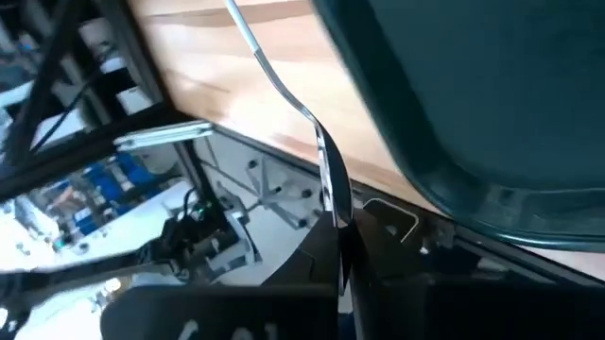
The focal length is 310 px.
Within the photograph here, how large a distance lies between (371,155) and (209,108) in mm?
285

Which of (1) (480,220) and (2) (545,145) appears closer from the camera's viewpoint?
(2) (545,145)

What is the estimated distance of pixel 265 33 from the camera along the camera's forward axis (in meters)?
0.261

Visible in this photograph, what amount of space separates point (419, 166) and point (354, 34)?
0.308ft

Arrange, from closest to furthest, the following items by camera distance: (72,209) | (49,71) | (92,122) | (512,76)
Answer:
1. (512,76)
2. (49,71)
3. (92,122)
4. (72,209)

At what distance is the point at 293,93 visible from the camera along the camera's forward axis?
27.6 centimetres

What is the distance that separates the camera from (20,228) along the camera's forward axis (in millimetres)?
2776

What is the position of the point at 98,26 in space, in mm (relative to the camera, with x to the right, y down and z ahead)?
(-319, -224, 465)

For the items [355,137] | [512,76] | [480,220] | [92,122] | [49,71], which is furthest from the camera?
[92,122]

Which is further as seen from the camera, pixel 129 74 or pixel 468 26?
pixel 129 74

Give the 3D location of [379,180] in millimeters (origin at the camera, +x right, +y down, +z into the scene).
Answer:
(61, 7, 254)

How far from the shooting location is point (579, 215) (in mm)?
150

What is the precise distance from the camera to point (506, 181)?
0.173 metres

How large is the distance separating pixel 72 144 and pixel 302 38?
41.9cm

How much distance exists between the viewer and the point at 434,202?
19.6 cm

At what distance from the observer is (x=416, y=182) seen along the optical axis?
0.660 feet

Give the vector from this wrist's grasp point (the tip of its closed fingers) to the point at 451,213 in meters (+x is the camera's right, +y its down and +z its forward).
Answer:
(0.080, 0.008, 0.081)

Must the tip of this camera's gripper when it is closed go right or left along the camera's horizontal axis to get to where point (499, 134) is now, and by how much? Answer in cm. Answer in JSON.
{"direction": "right", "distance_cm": 9.3}

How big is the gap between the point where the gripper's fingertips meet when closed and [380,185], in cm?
15.5

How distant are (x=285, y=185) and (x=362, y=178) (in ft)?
0.447

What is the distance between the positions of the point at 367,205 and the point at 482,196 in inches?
3.65

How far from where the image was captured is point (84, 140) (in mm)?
467

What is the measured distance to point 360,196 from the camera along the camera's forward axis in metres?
0.267

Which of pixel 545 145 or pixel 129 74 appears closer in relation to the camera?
pixel 545 145

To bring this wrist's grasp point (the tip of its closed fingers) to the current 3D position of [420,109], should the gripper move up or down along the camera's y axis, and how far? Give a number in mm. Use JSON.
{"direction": "up", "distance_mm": 57}

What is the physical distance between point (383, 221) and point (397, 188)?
0.029 metres

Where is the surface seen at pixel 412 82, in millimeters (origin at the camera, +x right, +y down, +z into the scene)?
(64, -54, 184)
